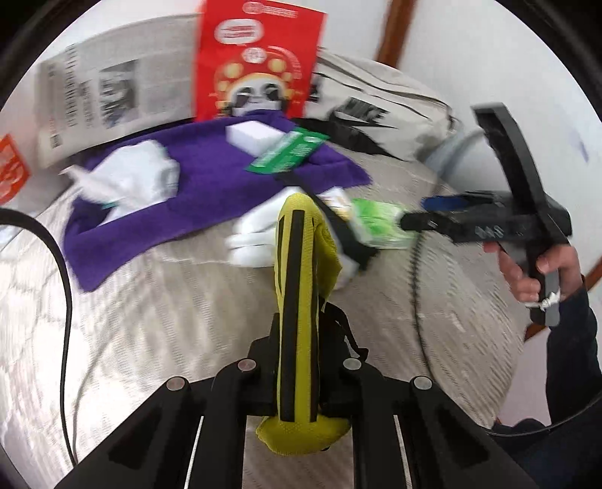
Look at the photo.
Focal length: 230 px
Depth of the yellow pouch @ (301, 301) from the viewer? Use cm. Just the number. 8.0
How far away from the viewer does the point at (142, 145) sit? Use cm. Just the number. 21.0
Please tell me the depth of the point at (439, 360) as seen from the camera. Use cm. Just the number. 17.2
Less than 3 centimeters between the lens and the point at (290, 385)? No
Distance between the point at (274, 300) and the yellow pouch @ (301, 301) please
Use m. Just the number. 0.109
